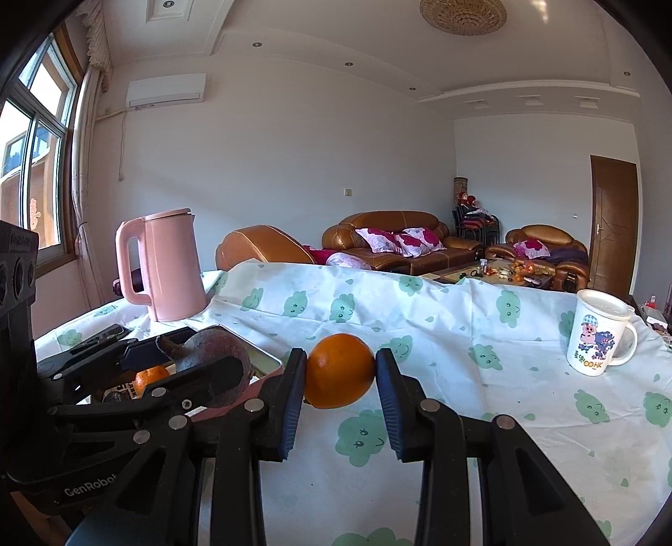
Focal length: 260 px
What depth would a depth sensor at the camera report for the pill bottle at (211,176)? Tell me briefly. This photo doesn't show any pill bottle.
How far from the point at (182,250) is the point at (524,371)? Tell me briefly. Just about 59.8 centimeters.
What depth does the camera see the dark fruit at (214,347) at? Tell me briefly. Maybe 12.7 centimeters.
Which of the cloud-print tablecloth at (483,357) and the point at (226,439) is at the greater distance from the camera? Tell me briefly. The cloud-print tablecloth at (483,357), it's more distant.
